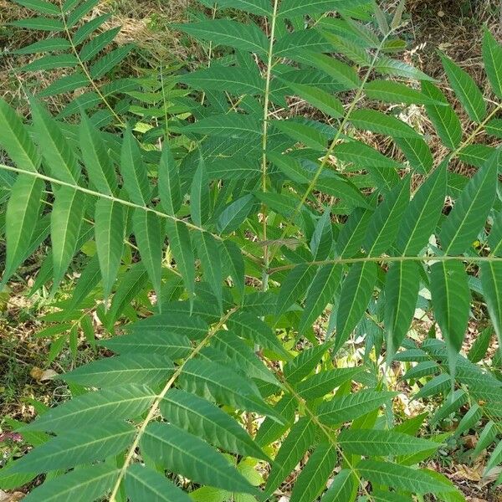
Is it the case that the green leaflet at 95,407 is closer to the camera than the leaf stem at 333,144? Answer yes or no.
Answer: Yes
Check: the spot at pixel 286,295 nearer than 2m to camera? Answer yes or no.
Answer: Yes
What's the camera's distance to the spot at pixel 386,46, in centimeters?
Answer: Approximately 92.8cm
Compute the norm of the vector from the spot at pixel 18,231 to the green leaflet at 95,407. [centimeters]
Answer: Approximately 16.7cm
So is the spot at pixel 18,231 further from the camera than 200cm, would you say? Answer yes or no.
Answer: No
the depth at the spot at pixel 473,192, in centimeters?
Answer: Approximately 78.9cm
